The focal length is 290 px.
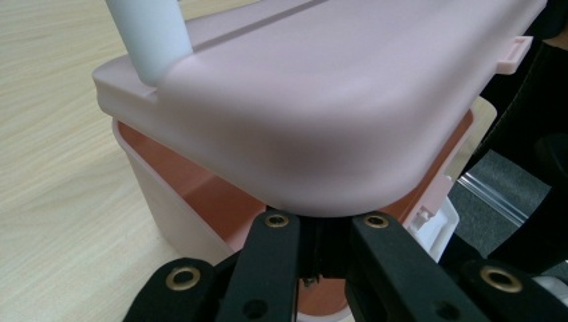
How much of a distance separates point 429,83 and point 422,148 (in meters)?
0.018

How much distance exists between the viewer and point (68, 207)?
248mm

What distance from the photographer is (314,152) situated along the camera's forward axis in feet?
0.230

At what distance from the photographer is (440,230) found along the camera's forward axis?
0.191 meters

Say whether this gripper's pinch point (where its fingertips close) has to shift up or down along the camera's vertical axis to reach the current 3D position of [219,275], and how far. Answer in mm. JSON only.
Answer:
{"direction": "down", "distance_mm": 17}

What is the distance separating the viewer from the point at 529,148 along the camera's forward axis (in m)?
1.231

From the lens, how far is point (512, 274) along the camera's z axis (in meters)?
0.057

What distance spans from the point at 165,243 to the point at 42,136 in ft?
0.557

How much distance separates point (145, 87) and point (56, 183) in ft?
0.746

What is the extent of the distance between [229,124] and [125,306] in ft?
0.679

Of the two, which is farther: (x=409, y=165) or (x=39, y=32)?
(x=39, y=32)

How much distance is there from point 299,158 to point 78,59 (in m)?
0.400

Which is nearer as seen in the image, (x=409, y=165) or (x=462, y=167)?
(x=409, y=165)

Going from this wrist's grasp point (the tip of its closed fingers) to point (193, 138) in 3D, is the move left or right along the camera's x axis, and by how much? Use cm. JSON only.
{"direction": "left", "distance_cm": 3.8}

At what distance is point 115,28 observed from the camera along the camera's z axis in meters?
0.402

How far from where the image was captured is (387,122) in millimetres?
70

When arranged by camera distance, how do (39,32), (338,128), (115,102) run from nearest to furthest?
(338,128), (115,102), (39,32)

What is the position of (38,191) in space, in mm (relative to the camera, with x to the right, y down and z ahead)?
(-214, 26, 251)

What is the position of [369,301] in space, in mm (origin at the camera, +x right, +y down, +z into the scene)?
(21, 34, 70)

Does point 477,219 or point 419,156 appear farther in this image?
point 477,219

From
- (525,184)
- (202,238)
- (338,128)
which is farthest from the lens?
(525,184)

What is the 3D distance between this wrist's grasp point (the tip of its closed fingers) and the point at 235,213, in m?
0.173

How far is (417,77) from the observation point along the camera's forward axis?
7.6 centimetres

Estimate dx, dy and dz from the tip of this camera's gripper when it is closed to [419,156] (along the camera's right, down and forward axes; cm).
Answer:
(2.9, -0.9, -3.2)

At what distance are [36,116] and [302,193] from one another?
34.2 centimetres

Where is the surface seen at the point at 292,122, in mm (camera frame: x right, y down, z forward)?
(2, -9, 69)

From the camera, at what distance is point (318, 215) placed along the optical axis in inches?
3.10
